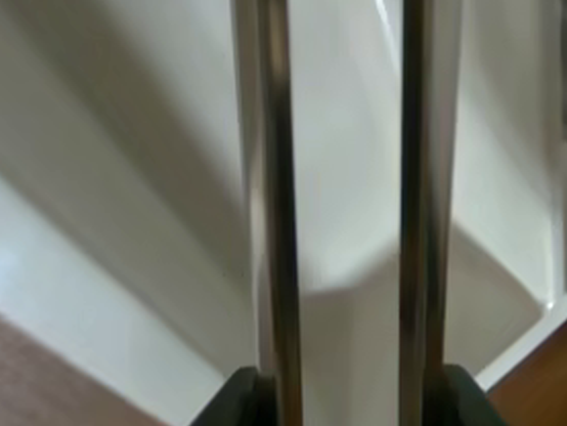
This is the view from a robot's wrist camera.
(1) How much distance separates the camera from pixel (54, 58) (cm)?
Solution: 13.7
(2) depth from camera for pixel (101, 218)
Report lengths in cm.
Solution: 16.4
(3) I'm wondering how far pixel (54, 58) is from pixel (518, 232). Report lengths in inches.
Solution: 6.0
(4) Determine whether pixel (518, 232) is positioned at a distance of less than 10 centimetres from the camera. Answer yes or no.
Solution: No.
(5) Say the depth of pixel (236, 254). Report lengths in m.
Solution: 0.199
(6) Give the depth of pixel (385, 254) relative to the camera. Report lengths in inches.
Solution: 9.7
